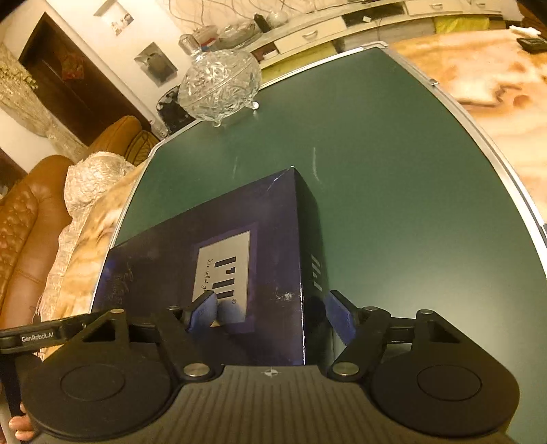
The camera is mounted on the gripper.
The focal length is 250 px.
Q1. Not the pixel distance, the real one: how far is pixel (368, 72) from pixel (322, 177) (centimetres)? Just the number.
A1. 32.0

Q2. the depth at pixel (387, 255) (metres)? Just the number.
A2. 0.200

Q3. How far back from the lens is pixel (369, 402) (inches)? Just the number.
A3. 1.7

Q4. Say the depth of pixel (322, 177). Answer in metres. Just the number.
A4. 0.284

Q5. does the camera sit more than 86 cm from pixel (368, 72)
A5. Nope

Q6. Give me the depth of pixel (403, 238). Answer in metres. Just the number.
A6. 0.201

